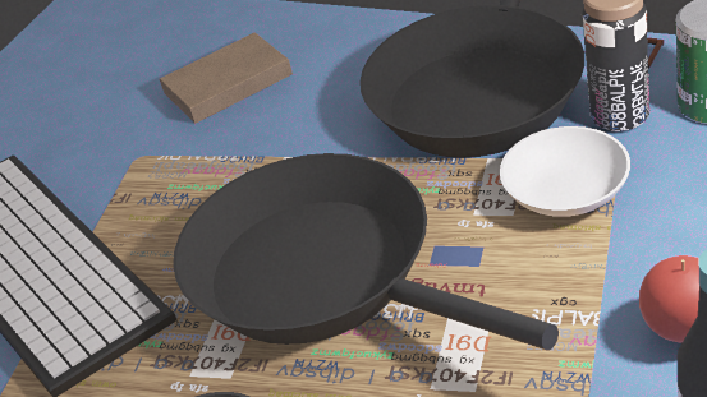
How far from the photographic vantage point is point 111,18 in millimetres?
1621

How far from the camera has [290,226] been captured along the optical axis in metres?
1.232

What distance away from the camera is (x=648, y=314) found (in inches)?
39.62

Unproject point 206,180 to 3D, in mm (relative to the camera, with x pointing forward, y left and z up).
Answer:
(1321, 155, 19)

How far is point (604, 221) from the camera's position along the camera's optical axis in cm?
115.7

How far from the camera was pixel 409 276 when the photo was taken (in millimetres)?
1151

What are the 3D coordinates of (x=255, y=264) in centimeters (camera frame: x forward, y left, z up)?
(119.9, 9.4, -6.4)

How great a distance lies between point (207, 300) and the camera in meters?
1.154

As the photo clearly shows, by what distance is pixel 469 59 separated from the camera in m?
1.396

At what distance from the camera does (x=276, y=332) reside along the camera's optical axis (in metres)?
1.077

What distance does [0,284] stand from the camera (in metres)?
1.233

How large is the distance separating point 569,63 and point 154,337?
20.61 inches

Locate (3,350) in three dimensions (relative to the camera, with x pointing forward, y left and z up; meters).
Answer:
(1.182, 0.328, -0.143)
